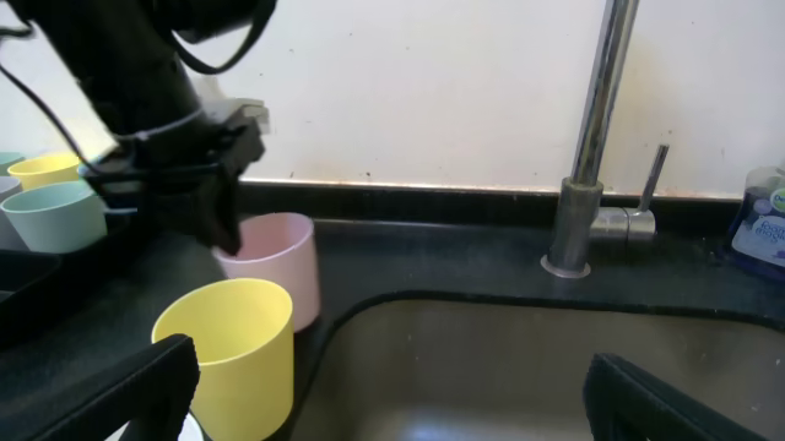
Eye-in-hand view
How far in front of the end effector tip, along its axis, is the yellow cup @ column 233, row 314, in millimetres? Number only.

133

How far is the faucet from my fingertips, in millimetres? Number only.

331

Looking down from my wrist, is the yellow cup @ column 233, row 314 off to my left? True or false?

True

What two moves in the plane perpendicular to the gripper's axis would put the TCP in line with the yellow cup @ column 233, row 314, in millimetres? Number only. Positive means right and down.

-106, 101

